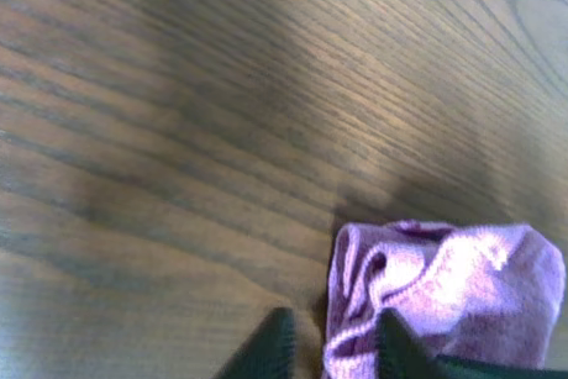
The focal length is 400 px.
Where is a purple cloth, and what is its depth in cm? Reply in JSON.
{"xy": [471, 282], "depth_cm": 17.4}
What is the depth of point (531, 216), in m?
0.302
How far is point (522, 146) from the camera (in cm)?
29.9
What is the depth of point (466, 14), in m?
0.266
